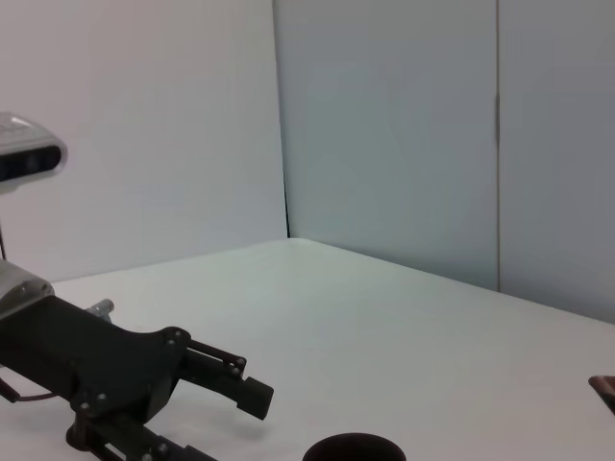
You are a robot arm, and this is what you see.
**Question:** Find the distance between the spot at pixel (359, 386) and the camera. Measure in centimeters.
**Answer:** 42.9cm

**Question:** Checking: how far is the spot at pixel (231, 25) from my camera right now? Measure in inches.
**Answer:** 32.4in

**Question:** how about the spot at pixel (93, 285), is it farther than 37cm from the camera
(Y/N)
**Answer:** Y

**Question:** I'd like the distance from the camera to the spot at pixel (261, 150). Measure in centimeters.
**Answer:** 88.7cm

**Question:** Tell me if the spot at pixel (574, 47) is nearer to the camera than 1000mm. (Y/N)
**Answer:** Y

